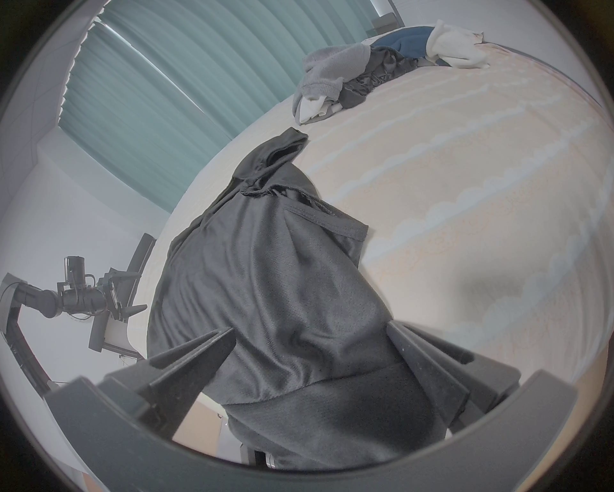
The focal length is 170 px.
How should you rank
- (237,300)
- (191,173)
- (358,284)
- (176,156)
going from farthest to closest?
(191,173) > (176,156) > (237,300) > (358,284)

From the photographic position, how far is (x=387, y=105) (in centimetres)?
20.2

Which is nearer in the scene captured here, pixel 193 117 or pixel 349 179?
pixel 349 179

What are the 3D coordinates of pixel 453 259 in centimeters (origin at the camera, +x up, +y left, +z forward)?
(-0.8, -9.1, 8.1)

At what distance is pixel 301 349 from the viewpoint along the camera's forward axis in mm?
99

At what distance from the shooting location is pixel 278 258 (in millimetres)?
158

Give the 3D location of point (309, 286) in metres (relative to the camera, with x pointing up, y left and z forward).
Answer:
(-0.030, -0.002, 0.122)

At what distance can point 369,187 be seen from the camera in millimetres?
146

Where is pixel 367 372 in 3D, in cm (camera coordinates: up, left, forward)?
(-6.8, -3.3, 7.3)

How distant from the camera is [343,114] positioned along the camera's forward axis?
0.263 metres

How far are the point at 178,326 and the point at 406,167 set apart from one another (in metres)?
0.368

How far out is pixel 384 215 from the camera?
124 mm

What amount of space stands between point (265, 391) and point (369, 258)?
121mm

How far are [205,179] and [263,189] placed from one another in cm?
75.2

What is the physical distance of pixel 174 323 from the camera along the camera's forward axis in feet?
0.724

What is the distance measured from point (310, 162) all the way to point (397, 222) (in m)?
0.166

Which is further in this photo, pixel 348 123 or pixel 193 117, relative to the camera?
pixel 193 117

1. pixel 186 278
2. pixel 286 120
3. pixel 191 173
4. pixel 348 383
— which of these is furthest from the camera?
pixel 191 173

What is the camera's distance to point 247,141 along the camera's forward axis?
0.634 meters

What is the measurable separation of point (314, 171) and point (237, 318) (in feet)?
0.647

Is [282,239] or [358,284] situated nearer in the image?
[358,284]

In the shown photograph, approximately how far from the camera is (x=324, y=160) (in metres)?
0.210
